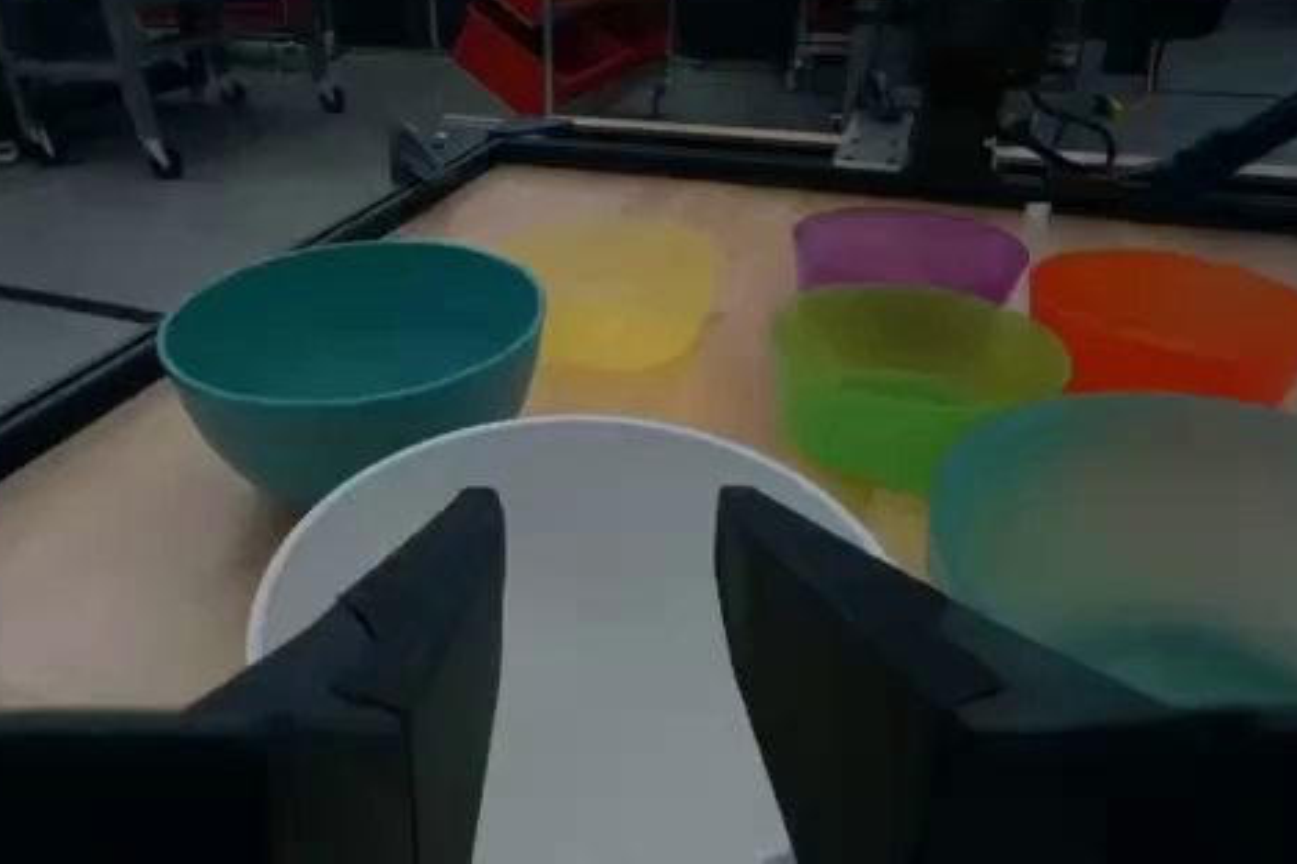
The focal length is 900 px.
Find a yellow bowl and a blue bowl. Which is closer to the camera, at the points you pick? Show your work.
Yellow bowl: at (627, 271), depth ~ 55.4 cm
Blue bowl: at (351, 349), depth ~ 41.1 cm
Depths: 41.1 < 55.4
Answer: blue bowl
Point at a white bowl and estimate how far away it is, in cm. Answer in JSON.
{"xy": [627, 782], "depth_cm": 24.1}
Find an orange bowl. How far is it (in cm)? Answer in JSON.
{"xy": [1124, 296], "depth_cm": 43.5}
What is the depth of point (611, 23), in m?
3.430
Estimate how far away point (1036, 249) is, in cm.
57.7
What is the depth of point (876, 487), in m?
0.357
